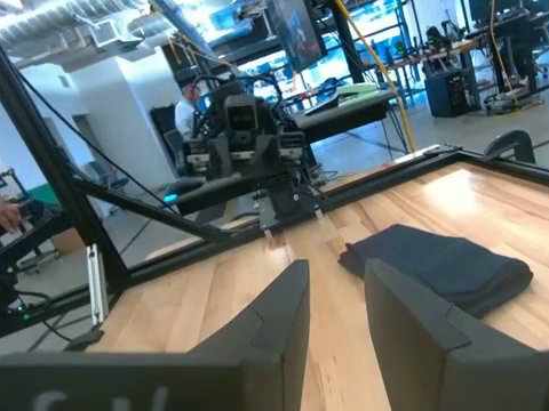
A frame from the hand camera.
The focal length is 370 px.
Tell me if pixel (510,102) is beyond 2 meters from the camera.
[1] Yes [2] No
[1] Yes
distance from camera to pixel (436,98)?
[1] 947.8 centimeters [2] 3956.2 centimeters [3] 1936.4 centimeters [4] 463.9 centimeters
[4] 463.9 centimeters
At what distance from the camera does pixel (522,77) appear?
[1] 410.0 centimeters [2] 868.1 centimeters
[1] 410.0 centimeters
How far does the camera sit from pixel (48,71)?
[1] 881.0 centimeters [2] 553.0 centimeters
[2] 553.0 centimeters
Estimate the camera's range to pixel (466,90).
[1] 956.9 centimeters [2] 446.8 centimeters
[2] 446.8 centimeters
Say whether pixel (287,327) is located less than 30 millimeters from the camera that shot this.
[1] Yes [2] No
[2] No
